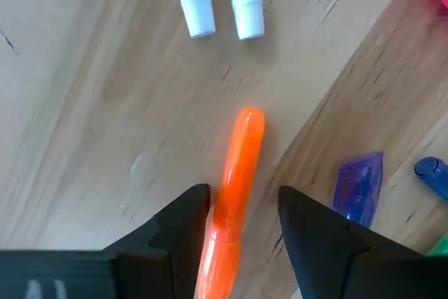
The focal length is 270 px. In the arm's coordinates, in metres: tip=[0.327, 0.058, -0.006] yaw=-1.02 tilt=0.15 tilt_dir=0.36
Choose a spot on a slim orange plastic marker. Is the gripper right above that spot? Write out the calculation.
Slim orange plastic marker: pixel (238, 169)
Going straight down, the gripper lands at: (247, 199)
Gap right in the picture ≈ -0.005 m
Gap up in the picture ≈ 0.016 m
Picture right, in the arm's axes = (cos(yaw), sin(yaw)) = (cos(-1.02), sin(-1.02)) = (0.523, -0.852)
Picture up, in the arm's axes = (-sin(yaw), cos(yaw)) = (0.852, 0.523)
Move = gap right · picture right + gap up · picture up = -0.005 · (0.523, -0.852) + 0.016 · (0.852, 0.523) = (0.011, 0.013) m
New position = tip + move = (0.327, 0.058) + (0.011, 0.013) = (0.338, 0.071) m
Distance to move = √(0.011² + 0.013²) = 0.017 m
Lined up (within 0.02 m)? 0.017 < 0.02, so yes
